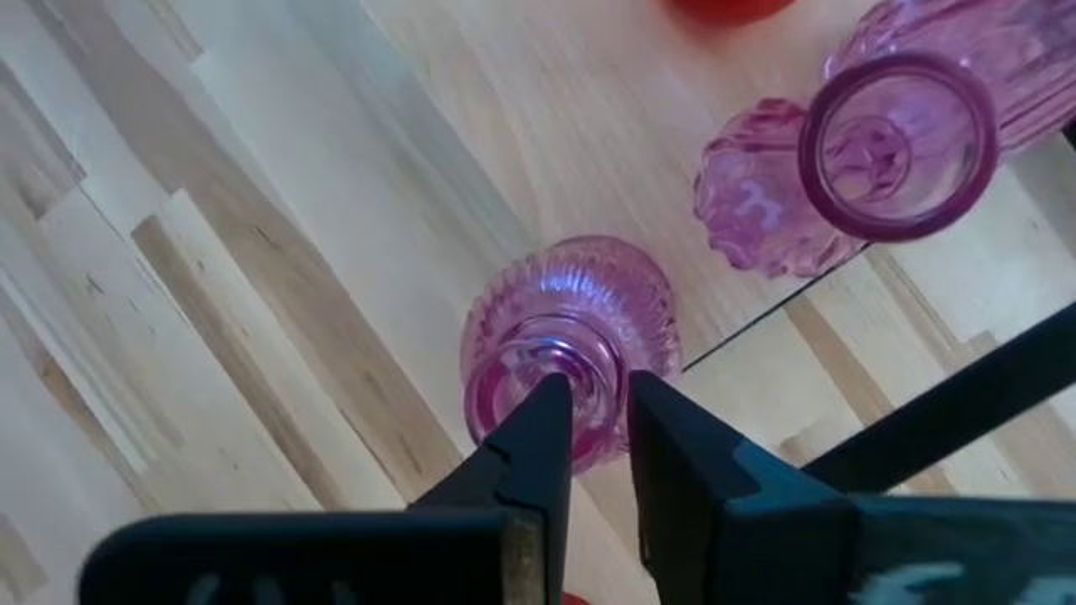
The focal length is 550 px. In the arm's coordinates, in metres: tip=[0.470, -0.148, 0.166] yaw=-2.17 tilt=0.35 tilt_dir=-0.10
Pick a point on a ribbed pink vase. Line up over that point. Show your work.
Ribbed pink vase: pixel (574, 313)
Spot straight below the gripper: (630, 321)
Error right in the picture ≈ -0.007 m
Error up in the picture ≈ 0.016 m
Picture right, in the arm's axes = (cos(yaw), sin(yaw)) = (cos(-2.17), sin(-2.17)) = (-0.564, -0.826)
Picture up, in the arm's axes = (-sin(yaw), cos(yaw)) = (0.826, -0.564)
Move = error right * picture right + error up * picture up = -0.007 * (-0.564, -0.826) + 0.016 * (0.826, -0.564) = (0.017, -0.003) m
Goal = tip + move = (0.470, -0.148) + (0.017, -0.003) = (0.487, -0.151) m
Length of the move = sqrt(0.017^2 + (-0.003)^2) = 0.017 m
Lined up before the move (within 0.02 m)? 0.017 < 0.02, so yes
